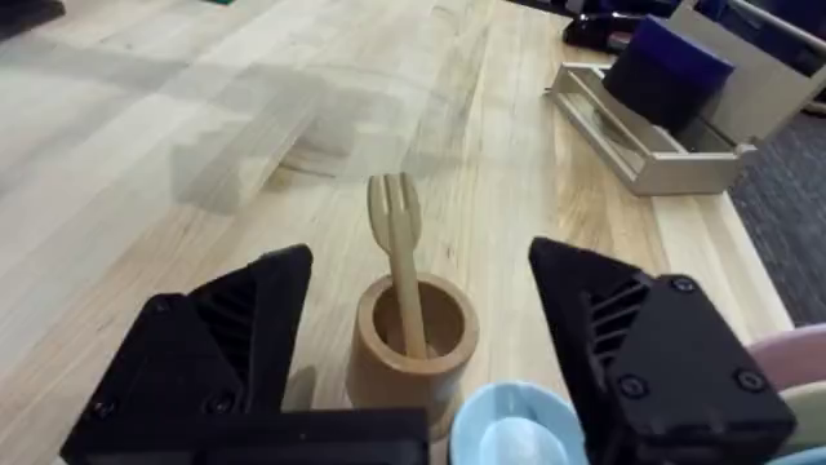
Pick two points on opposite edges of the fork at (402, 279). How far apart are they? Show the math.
Physical size ≈ 8.9 cm
Edge pixels: (389, 173), (412, 355)
Size in the image = √((412 − 389)² + (355 − 173)²) = 183 px
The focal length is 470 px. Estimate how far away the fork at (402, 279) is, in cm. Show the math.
Depth = focal length × physical size / size in the image = 470 × 8.9 / 183 = 22.9 cm
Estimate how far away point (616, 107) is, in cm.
46.7
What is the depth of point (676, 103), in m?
0.439
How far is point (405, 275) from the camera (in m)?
0.218
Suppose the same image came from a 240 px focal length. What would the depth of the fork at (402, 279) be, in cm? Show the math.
Depth = focal length × physical size / size in the image = 240 × 8.9 / 183 = 11.7 cm
